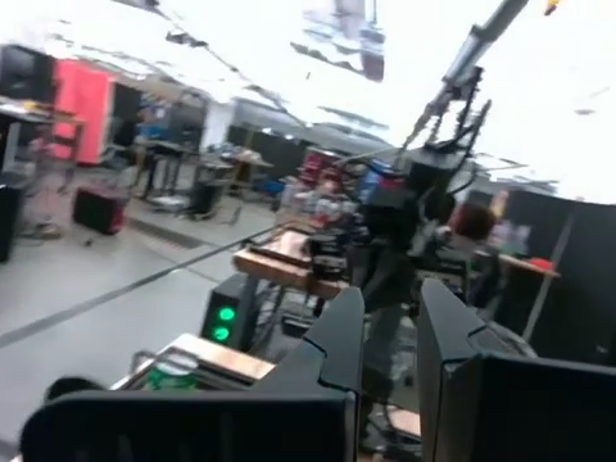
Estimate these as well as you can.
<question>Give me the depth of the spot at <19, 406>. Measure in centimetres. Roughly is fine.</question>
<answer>176 cm</answer>
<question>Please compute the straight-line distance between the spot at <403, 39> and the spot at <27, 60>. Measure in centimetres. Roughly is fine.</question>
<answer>365 cm</answer>
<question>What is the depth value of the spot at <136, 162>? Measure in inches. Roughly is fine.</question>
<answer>210 in</answer>
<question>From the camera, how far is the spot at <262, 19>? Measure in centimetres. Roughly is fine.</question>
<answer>491 cm</answer>
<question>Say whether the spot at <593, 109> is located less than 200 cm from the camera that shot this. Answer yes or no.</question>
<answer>no</answer>
